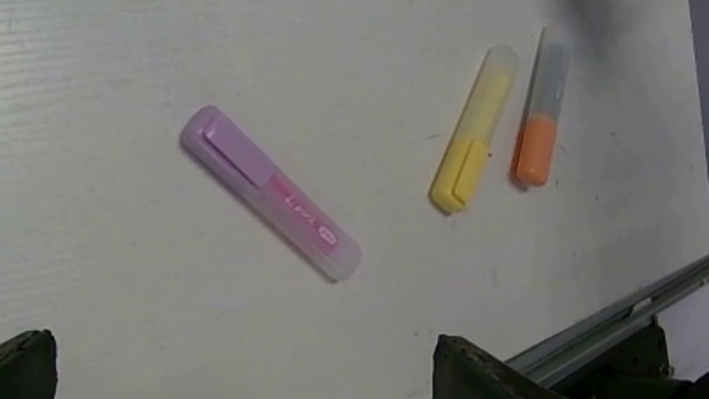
[request] If the purple highlighter located at (x=214, y=139) tows the yellow highlighter located at (x=463, y=165) behind it, which way is the pair heading in the image, left or right?
A. right
B. left
[reply] B.
[request] Tallying items from right to left across the image, does the purple highlighter located at (x=214, y=139) get tallied before the yellow highlighter located at (x=463, y=165)?
A. no
B. yes
[reply] A.
